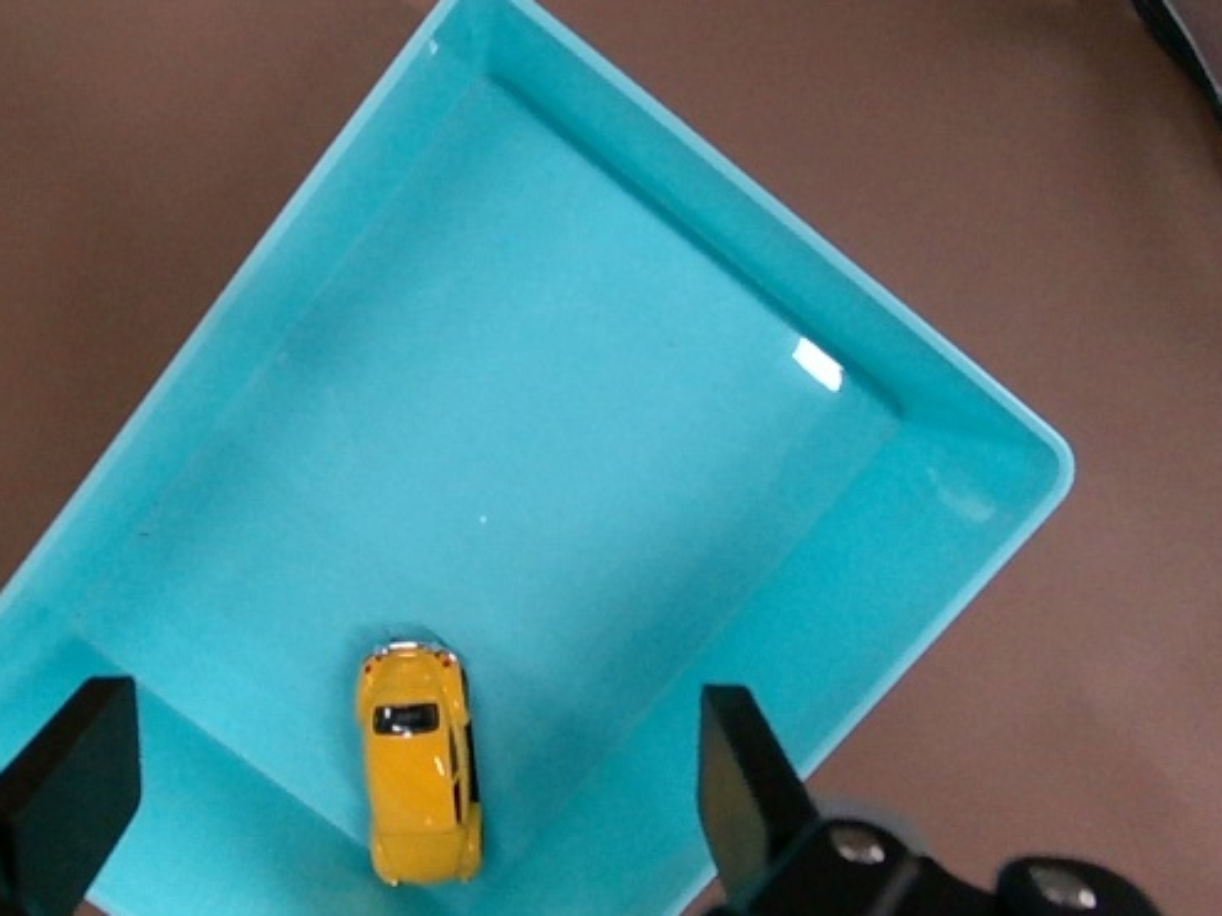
Q1. 76 mm wide hole, the yellow beetle car at (425, 835) pass or not
Return JSON.
A1. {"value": true}

